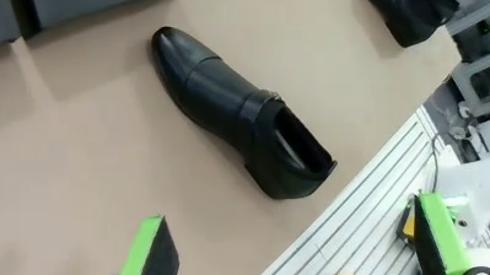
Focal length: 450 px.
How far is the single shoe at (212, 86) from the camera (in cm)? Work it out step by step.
Actual size ≈ 27.0 cm
Edges: (156, 31), (317, 188)
Apparent size = √((317 − 156)² + (188 − 31)²) = 225 px
Distance from the camera = focal length × actual size ÷ apparent size = 450 × 27.0 ÷ 225 = 54.0 cm
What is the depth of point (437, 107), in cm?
264.7
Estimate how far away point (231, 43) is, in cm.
62.6
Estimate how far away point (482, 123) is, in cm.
288.9
